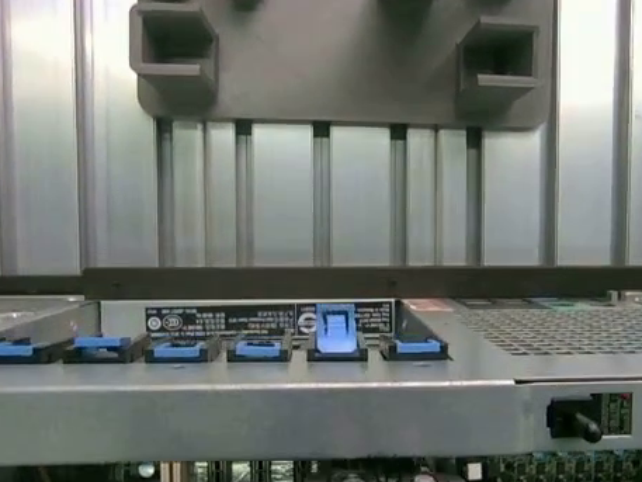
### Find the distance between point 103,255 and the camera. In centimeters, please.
around 28.6 centimeters

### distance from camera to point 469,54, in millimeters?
around 273 millimeters

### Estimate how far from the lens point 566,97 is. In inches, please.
around 11.4 inches

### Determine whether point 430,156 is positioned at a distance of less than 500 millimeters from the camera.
yes

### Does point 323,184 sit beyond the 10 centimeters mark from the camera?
yes

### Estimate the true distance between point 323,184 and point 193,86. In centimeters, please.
around 7.9 centimeters

